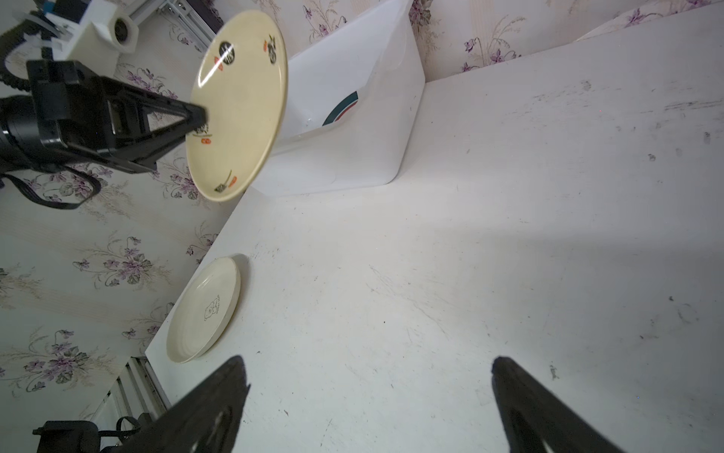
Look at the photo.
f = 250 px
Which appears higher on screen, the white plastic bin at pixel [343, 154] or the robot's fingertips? The white plastic bin at pixel [343, 154]
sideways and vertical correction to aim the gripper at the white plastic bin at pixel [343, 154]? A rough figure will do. Left: 34 mm, then up: 6 mm
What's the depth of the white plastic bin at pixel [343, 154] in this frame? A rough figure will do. Roughly 379 mm
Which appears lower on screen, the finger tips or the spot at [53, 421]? The spot at [53, 421]
